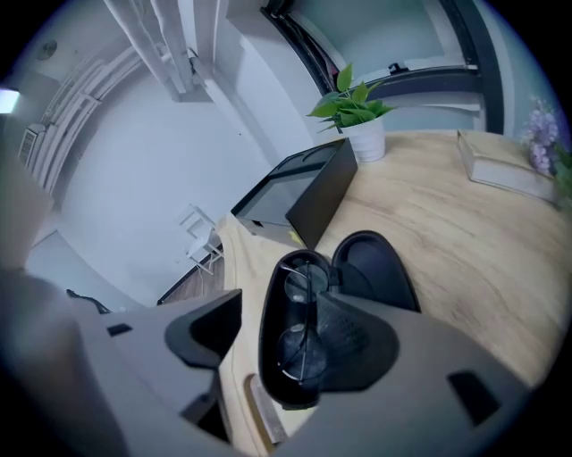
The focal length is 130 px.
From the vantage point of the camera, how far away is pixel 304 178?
0.259 metres

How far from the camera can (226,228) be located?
1.609 feet

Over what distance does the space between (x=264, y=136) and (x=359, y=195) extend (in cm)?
146.6

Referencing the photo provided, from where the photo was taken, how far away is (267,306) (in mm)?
131

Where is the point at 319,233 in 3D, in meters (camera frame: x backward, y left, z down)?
(-0.208, -0.061, 0.007)

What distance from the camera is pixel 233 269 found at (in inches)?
11.46

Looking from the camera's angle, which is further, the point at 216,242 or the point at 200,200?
the point at 216,242

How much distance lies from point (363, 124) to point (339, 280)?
30.9 centimetres

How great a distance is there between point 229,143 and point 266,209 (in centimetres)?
174.5

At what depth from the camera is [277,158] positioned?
1461 mm

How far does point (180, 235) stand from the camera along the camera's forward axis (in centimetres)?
173.1

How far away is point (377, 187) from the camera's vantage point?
0.710 feet

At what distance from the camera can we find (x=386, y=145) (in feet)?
0.975

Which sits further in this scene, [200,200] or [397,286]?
[200,200]

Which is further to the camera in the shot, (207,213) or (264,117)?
(207,213)

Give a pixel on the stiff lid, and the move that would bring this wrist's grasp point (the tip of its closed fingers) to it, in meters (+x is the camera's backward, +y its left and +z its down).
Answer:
(375, 269), offset (-0.008, -0.101, -0.013)

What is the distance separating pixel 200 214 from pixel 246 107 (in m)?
1.437

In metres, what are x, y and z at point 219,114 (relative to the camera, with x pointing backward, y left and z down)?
(-1.292, 0.758, -1.415)

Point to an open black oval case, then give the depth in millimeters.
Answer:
(267, 320), 122 millimeters
